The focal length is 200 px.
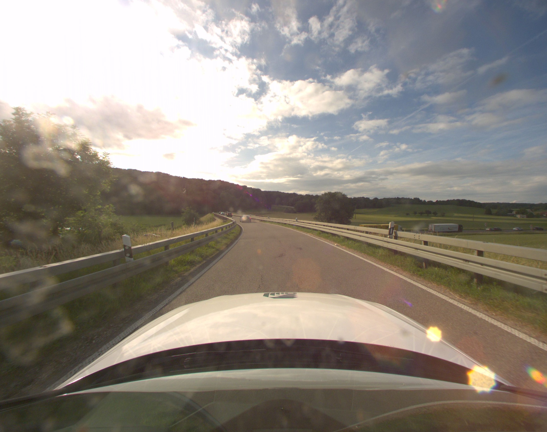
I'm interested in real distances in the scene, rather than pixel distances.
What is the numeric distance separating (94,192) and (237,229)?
14.2 metres

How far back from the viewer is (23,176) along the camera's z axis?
25.5 feet

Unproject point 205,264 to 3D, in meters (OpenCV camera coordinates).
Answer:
(-2.41, 1.66, 6.84)

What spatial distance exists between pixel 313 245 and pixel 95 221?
1230 cm

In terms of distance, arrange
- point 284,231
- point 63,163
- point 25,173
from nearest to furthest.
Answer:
point 25,173 < point 63,163 < point 284,231

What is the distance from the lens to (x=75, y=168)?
29.6 feet

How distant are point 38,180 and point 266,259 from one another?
31.8ft

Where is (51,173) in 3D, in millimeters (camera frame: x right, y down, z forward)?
(-9255, -1678, 8384)

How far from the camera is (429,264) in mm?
5249

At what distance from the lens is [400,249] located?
19.3 feet

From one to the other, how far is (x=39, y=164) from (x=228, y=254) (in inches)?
331

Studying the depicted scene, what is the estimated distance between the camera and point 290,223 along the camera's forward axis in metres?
24.5

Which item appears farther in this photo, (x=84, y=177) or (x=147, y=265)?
(x=84, y=177)

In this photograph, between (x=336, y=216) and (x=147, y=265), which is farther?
(x=336, y=216)

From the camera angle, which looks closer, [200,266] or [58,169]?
[200,266]

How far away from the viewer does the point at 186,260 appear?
22.8 feet

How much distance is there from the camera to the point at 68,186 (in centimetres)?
919

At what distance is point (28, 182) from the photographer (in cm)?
797

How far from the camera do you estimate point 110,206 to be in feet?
39.1

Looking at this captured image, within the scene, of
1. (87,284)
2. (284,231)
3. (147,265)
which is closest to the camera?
(87,284)

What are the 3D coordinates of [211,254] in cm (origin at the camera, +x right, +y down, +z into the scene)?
(-269, 162, 838)

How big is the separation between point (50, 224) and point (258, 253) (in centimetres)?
908

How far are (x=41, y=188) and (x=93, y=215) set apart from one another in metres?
3.18
